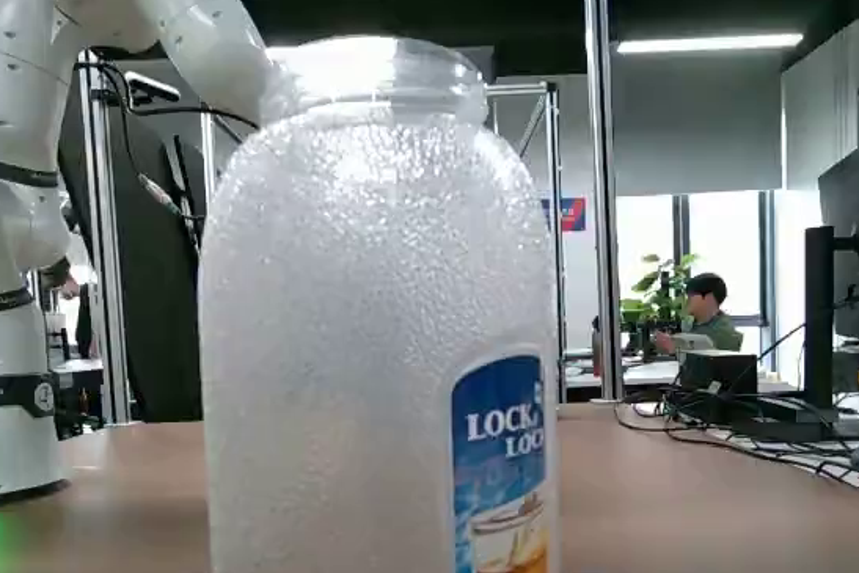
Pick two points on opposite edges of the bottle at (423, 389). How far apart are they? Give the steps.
True size ~ 7.7 cm
Endpoints: (205, 392), (554, 388)
Size in the image = sqrt((554 - 205)**2 + (392 - 388)**2) = 349 px
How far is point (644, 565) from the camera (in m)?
0.451
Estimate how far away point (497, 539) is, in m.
0.125
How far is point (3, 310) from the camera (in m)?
0.699
